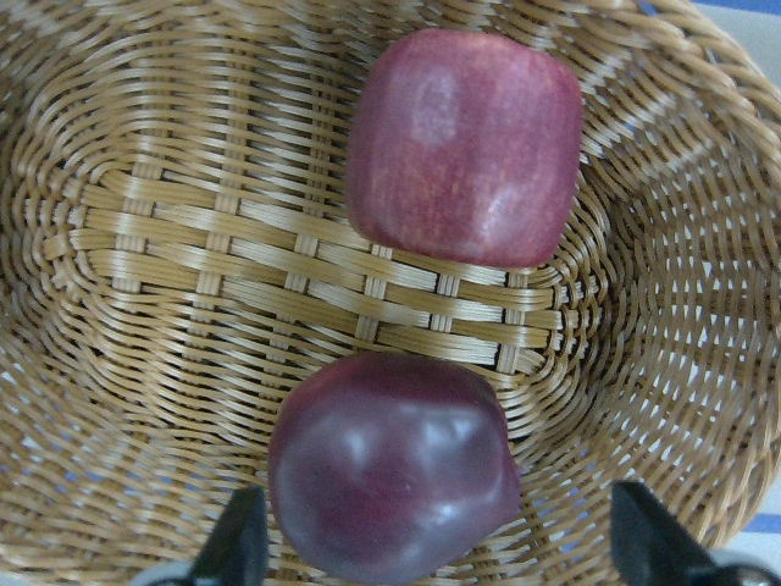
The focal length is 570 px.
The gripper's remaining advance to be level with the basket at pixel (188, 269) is 0.076 metres.
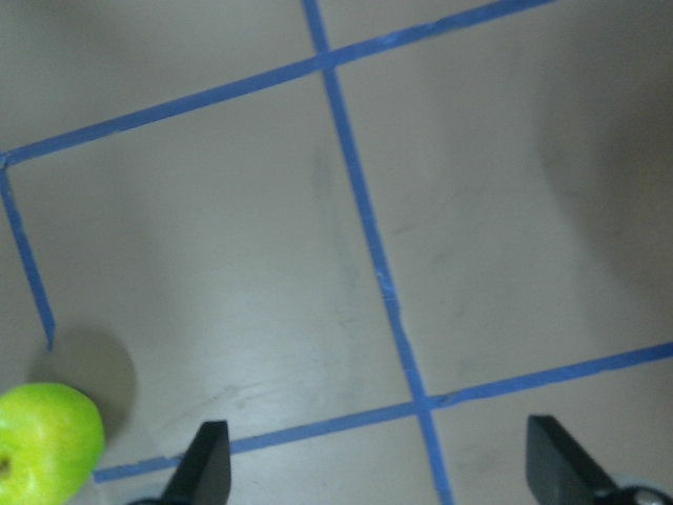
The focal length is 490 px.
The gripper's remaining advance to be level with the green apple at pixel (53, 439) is 0.134 metres.
